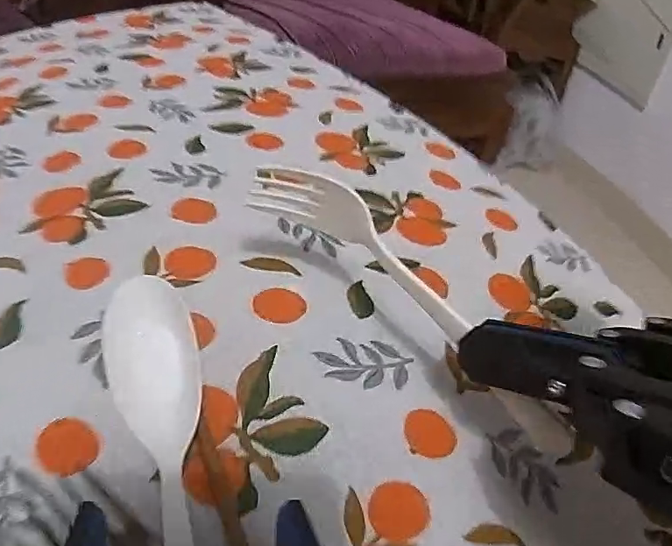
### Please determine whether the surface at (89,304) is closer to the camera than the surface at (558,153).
Yes

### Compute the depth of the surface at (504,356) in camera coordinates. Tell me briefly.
It's 16.7 centimeters away.

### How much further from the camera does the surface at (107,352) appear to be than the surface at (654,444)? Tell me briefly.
The surface at (107,352) sits 6.7 centimeters further back.

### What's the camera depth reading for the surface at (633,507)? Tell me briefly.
Maybe 18.6 centimeters.

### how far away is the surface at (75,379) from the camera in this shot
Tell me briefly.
Around 16.6 centimeters.

